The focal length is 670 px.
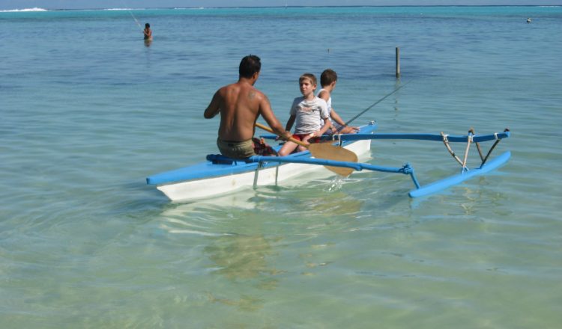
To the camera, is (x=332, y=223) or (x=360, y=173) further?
(x=360, y=173)

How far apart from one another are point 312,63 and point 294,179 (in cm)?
1671

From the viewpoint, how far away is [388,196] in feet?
25.6

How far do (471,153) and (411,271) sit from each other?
482 centimetres

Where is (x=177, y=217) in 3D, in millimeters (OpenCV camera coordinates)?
(-1082, 562, 7008)

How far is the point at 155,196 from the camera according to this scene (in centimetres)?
784

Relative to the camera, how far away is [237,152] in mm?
7430

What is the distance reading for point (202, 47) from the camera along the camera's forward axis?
33.0 m

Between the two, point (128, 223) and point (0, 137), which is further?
point (0, 137)

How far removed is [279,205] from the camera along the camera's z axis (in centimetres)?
746

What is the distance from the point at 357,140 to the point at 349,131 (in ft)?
0.82

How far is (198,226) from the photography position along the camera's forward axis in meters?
6.73

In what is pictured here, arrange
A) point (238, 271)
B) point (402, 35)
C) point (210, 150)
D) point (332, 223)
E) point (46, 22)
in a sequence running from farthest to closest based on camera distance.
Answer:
point (46, 22) → point (402, 35) → point (210, 150) → point (332, 223) → point (238, 271)

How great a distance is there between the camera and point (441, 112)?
1389 cm

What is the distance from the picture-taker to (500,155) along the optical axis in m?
9.11

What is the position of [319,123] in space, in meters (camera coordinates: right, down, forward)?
(0.51, -0.55, 8.77)

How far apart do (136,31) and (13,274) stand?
49591mm

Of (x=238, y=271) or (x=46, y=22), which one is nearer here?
(x=238, y=271)

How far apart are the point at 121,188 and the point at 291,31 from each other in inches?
1708

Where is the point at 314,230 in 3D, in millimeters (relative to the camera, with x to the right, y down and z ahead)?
(329, 654, 6586)

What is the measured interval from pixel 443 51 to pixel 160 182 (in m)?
24.5

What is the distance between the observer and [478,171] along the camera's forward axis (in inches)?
329

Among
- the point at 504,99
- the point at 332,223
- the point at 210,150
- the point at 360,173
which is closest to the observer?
the point at 332,223
